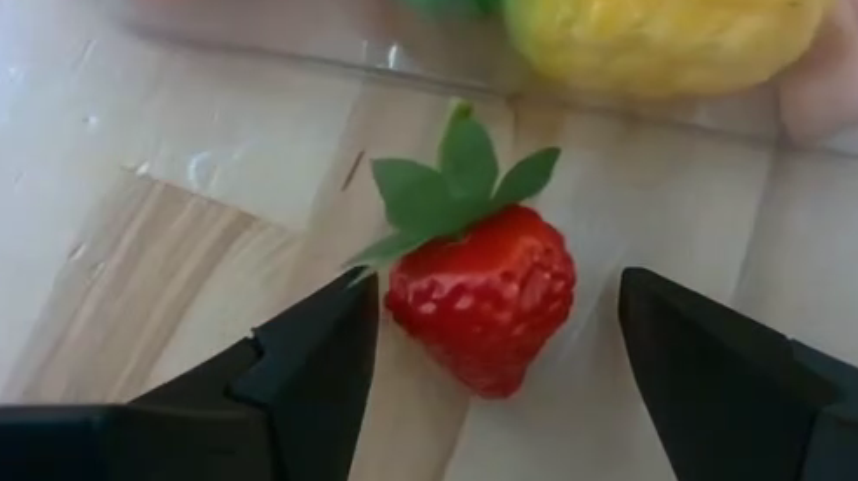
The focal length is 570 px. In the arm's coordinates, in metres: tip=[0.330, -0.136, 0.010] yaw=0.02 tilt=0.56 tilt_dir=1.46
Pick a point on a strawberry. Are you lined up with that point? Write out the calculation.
Strawberry: at (482, 272)
Spot straight below the gripper: (501, 290)
Offset right in the picture ≈ -0.006 m
Offset up in the picture ≈ 0.002 m
Picture right, in the arm's axes = (cos(yaw), sin(yaw)) = (cos(0.02), sin(0.02)) = (1.000, 0.020)
Picture up, in the arm's axes = (-sin(yaw), cos(yaw)) = (-0.020, 1.000)
Move = offset right * picture right + offset up * picture up = -0.006 * (1.000, 0.020) + 0.002 * (-0.020, 1.000) = (-0.006, 0.002) m
Goal = tip + move = (0.330, -0.136) + (-0.006, 0.002) = (0.324, -0.134) m
Distance to move = sqrt((-0.006)^2 + 0.002^2) = 0.006 m
Lined up (within 0.02 m)? 0.006 < 0.02, so yes
